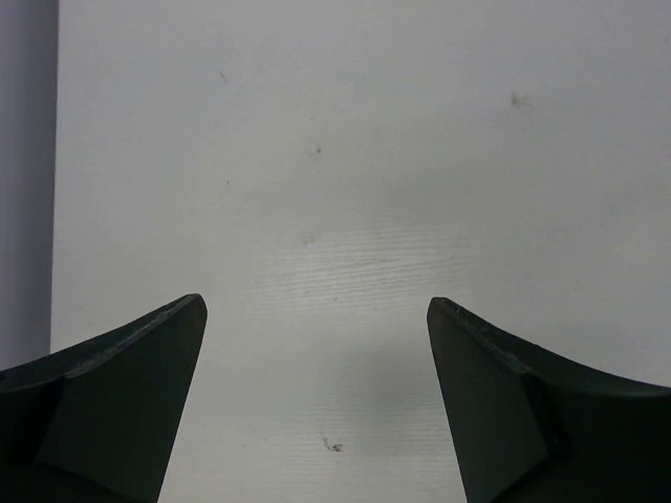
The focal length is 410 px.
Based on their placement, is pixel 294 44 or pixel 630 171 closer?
pixel 630 171

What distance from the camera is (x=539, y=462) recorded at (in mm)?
71

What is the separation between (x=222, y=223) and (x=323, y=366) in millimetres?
169

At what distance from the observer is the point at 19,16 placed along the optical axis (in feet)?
1.509

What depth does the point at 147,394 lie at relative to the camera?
0.104 meters

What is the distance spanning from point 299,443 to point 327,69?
14.19 inches

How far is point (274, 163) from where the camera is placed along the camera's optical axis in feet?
1.330

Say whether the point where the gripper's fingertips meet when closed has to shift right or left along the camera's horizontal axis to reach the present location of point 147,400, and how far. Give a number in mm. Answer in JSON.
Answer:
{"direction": "left", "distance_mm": 42}

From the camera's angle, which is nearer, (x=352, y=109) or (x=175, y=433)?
(x=175, y=433)

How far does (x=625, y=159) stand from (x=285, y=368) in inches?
14.06

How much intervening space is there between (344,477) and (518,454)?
0.318 meters

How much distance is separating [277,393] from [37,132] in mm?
401

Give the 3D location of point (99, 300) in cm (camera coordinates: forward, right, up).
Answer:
(41.2, -23.6, -4.3)

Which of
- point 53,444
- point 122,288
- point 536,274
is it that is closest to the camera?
point 53,444

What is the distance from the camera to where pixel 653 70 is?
1.202 ft

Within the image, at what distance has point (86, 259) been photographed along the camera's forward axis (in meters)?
0.420

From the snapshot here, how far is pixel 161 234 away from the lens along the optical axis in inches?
16.22

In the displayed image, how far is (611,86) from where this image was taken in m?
0.370

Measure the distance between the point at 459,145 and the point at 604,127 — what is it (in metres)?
0.128

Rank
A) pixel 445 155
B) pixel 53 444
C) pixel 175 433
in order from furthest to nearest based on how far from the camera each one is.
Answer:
pixel 445 155 > pixel 175 433 > pixel 53 444

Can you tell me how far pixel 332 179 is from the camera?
1.295 feet

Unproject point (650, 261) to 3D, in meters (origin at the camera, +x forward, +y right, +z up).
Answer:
(0.345, 0.272, -0.003)

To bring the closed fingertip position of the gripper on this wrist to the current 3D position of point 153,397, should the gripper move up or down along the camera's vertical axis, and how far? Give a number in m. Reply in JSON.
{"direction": "down", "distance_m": 0.020}

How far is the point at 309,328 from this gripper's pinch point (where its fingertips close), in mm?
234

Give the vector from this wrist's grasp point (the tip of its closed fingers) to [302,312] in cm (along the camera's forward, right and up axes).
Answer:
(23.2, -2.1, -3.4)

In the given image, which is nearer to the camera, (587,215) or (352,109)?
(587,215)

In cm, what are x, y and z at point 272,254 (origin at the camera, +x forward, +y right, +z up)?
(39.3, -5.7, 0.4)
